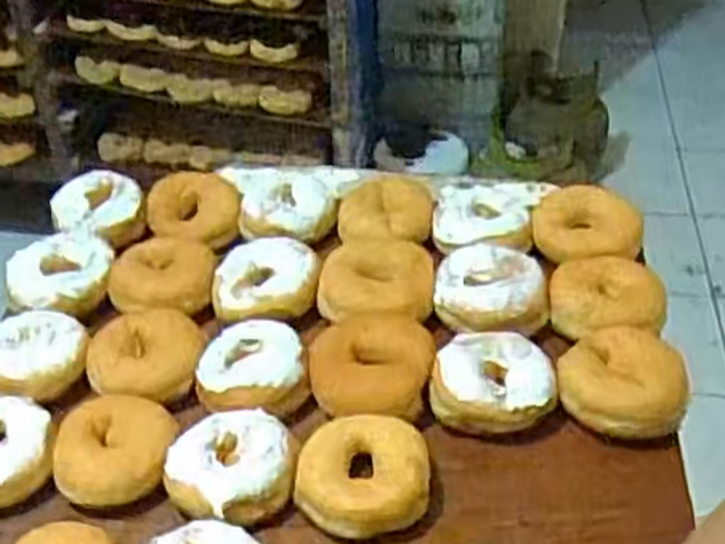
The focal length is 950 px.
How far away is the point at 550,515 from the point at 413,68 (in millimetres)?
1746

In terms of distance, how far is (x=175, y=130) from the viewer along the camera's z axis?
6.910 feet

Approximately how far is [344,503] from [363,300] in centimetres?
21.0

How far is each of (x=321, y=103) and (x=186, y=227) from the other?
118.4 cm

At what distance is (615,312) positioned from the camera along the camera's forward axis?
0.80 meters

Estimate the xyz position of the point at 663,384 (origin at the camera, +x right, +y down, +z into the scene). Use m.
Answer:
(0.224, 0.084, 0.726)

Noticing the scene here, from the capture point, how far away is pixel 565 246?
34.44 inches

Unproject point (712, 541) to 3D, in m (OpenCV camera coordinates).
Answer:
(0.145, 0.112, 0.401)

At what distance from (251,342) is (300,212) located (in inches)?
7.87

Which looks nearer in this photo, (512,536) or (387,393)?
(512,536)

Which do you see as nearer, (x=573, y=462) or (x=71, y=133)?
(x=573, y=462)

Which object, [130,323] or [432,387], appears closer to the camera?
[432,387]

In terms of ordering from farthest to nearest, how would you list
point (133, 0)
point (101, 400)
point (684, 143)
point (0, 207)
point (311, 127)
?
point (684, 143), point (0, 207), point (311, 127), point (133, 0), point (101, 400)

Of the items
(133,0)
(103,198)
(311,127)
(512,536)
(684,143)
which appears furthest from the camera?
(684,143)

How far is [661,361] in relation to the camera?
74.2 cm

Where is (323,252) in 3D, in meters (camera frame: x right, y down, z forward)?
(-0.036, -0.017, 0.874)

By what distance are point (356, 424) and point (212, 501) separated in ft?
0.40

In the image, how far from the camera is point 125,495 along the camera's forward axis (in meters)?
0.67

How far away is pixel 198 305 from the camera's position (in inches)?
32.52

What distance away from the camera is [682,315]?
2.26m

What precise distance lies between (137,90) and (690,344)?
1.37m

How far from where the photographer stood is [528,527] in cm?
66.2

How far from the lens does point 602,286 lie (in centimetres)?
82.0
